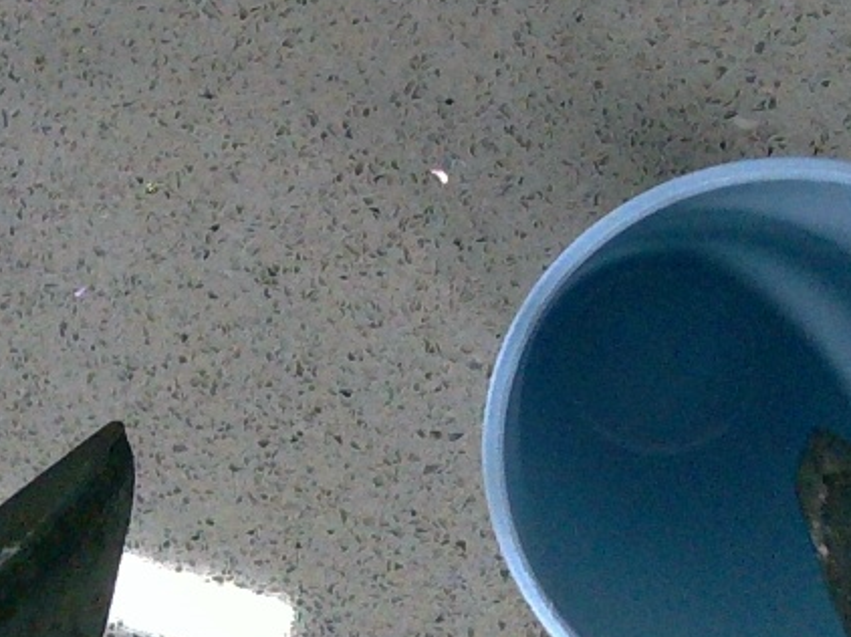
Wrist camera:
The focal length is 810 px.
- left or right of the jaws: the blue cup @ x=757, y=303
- Right.
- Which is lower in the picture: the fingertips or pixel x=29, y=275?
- The fingertips.
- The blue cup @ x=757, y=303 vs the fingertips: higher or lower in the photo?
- Higher.
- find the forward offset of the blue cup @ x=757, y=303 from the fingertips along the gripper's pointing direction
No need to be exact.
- 9 centimeters.
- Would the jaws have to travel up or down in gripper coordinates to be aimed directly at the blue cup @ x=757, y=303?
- Down.
